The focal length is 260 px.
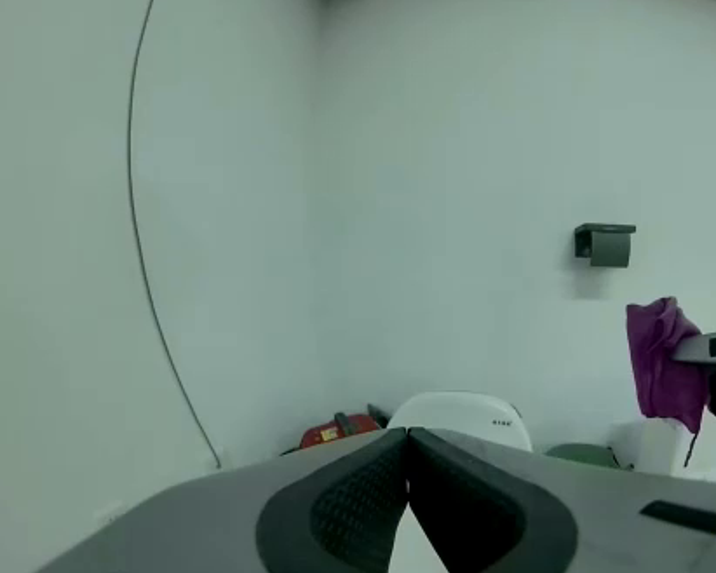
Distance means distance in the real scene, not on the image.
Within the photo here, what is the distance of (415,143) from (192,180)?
2.610 ft

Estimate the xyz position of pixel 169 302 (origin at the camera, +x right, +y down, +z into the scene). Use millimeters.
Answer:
(-497, 35, 638)

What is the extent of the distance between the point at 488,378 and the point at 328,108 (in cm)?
139.0

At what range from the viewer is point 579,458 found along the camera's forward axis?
0.65 m

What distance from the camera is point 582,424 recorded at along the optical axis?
0.70 meters

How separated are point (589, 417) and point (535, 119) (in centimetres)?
115.4

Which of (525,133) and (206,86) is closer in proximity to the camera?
(206,86)

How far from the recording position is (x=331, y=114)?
114.2cm

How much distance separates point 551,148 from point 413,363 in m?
0.98

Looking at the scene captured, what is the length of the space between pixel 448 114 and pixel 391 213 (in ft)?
1.52

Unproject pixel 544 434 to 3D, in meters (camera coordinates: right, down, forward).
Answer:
(0.710, 0.579, 0.775)

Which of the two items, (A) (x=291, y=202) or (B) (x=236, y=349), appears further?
(A) (x=291, y=202)

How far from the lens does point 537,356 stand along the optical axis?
0.80 metres

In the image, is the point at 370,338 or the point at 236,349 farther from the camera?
the point at 370,338

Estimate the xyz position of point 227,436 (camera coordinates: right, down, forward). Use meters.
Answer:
(-0.434, 0.471, 0.750)

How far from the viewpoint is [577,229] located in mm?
696

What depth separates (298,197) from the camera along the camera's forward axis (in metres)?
1.11

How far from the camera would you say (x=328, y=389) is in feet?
4.00

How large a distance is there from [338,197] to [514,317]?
2.857 ft

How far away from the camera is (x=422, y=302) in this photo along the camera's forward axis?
0.99m

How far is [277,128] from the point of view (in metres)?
0.98
